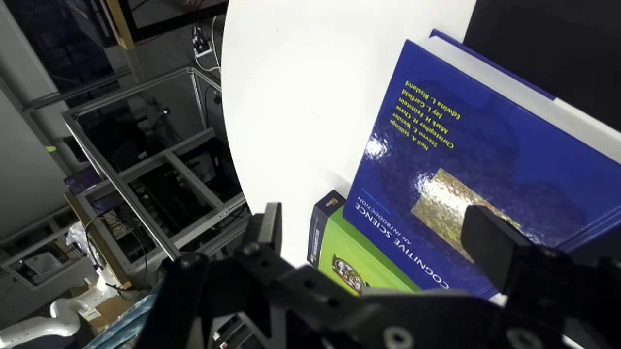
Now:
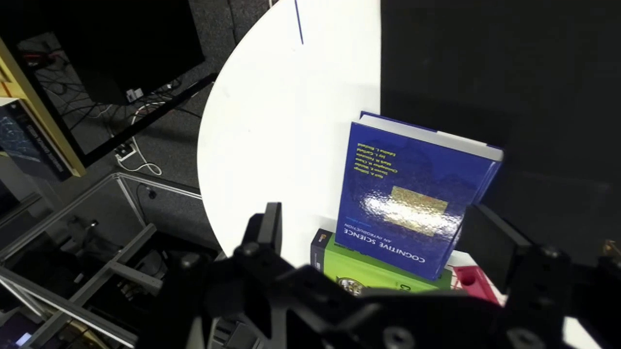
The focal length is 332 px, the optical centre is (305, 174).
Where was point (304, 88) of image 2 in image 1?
out of view
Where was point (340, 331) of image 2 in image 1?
on the gripper
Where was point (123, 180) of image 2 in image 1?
[196, 77]
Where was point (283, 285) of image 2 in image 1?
on the gripper
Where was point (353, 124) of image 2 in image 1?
[407, 44]
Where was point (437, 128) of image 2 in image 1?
[556, 94]
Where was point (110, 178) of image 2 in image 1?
[185, 71]
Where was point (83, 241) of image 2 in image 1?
[155, 124]
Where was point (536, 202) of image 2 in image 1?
out of view
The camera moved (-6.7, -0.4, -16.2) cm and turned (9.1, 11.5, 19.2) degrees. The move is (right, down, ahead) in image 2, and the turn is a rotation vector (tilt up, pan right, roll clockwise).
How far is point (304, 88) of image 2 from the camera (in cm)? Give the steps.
Match in image 1: out of view, so can't triangulate
Depth by eye ≈ 47.8 cm
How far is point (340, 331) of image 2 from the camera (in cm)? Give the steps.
Match in image 1: it moves with the camera, so can't triangulate
Depth by eye ≈ 7.4 cm
